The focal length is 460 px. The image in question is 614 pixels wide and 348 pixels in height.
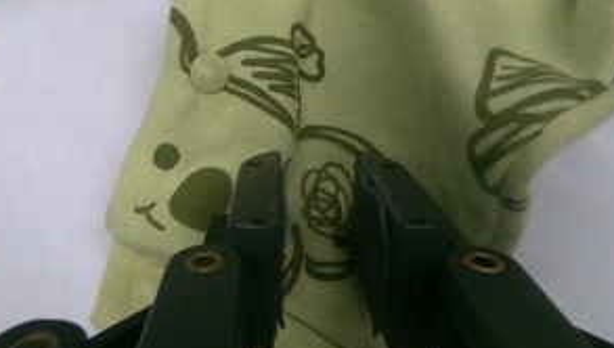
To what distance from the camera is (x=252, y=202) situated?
0.253ft

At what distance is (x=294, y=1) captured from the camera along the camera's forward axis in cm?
10.0

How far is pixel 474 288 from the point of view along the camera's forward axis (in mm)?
65

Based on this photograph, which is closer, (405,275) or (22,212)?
(405,275)

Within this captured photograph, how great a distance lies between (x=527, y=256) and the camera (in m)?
0.108

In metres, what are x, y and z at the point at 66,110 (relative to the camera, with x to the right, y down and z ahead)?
(-0.066, -0.017, 0.120)

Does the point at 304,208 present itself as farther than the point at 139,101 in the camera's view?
No

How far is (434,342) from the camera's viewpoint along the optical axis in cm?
7.4

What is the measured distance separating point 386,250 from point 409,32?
0.049 meters

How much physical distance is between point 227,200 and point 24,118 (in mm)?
72

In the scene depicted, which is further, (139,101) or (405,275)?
(139,101)

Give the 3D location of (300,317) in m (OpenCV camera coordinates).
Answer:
(-0.001, 0.028, 0.089)

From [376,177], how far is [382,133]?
1.7 cm

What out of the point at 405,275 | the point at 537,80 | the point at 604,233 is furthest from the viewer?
the point at 604,233

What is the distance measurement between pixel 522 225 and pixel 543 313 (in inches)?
1.80

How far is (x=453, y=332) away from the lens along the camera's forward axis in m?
0.069

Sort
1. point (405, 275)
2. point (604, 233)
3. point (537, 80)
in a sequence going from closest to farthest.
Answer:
point (405, 275)
point (537, 80)
point (604, 233)

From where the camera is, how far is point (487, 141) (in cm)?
9.5

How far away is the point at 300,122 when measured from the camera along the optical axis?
10.0 cm

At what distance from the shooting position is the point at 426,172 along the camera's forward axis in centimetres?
10.1

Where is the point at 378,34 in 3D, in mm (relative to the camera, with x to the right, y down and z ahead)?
(16, -31, 102)

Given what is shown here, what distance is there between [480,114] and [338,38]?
0.113 ft
